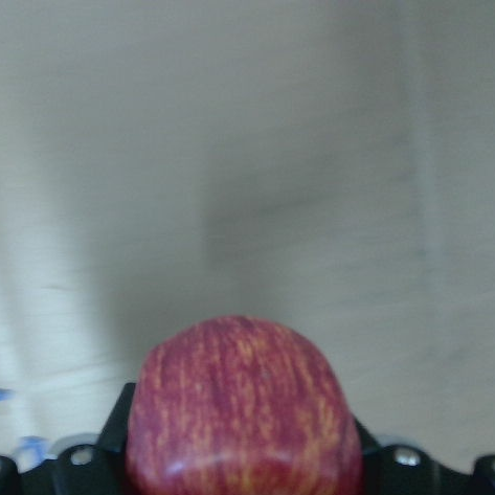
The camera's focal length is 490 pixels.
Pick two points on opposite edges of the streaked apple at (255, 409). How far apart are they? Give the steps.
Physical size ~ 5.1 cm
Opposite edges: (132, 409), (347, 409)
Apparent size = 347 - 132 = 215 px
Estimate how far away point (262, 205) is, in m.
0.263
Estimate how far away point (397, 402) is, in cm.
27.8
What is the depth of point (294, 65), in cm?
24.9
